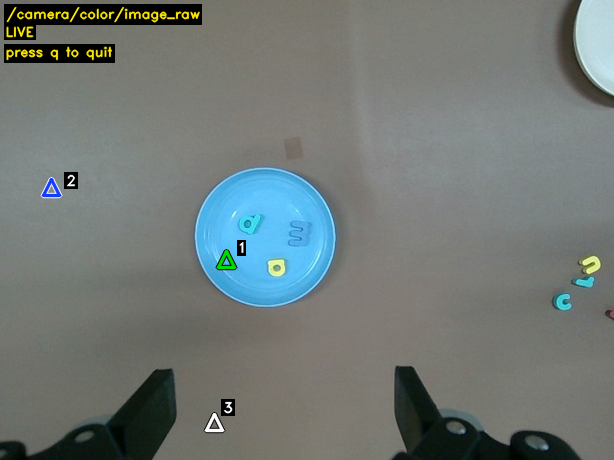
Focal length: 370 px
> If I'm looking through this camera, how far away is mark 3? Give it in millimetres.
574 millimetres.
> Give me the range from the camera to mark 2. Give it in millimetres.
542 millimetres.
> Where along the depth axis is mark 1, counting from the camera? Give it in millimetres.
545 millimetres.
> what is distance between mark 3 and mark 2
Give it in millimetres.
431 millimetres.
